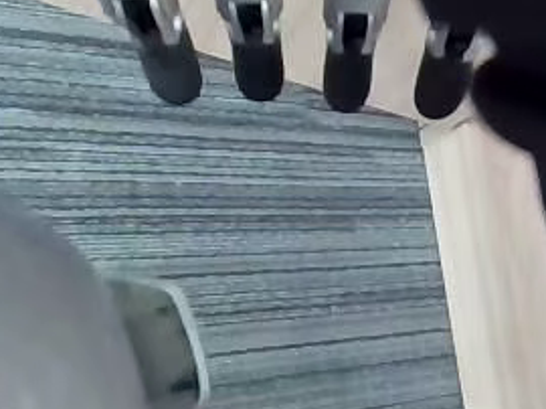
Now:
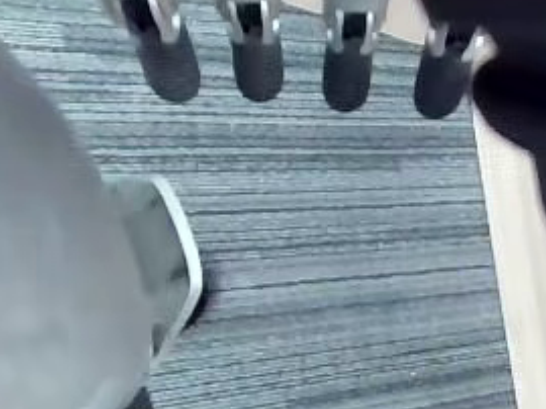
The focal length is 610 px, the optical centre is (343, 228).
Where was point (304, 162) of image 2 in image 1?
[254, 223]
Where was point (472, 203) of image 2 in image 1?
[427, 264]
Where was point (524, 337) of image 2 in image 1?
[482, 403]
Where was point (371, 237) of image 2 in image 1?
[323, 301]
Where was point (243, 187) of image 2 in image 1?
[189, 249]
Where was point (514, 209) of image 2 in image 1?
[471, 271]
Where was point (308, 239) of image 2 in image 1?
[257, 304]
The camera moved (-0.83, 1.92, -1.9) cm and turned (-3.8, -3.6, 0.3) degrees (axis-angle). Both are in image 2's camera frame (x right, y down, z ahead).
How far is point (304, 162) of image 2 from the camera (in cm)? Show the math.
In image 1: (254, 223)
Lens distortion: small
Without the rotation = (254, 223) rotated by (3.8, 3.6, -0.3) degrees = (293, 183)
Shift in y = 183 - 162 = 21 px
Pixels from centre = 183 - 228 = -45 px
Depth = (focal length · move down - pixels from centre · move ahead) / shift = (610 · 1.92 - (-45) · (-1.9)) / 21 = (1171.2 - 85.5) / 21 = 1085.7 / 21 = 51.7 cm
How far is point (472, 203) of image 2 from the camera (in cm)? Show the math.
In image 1: (427, 264)
Lens distortion: small
Without the rotation = (427, 264) rotated by (3.8, 3.6, -0.3) degrees = (466, 223)
Shift in y = 223 - 203 = 20 px
Pixels from centre = 223 - 228 = -5 px
Depth = (focal length · move down - pixels from centre · move ahead) / shift = (610 · 1.92 - (-5) · (-1.9)) / 20 = (1171.2 - 9.5) / 20 = 1161.7 / 20 = 58.1 cm
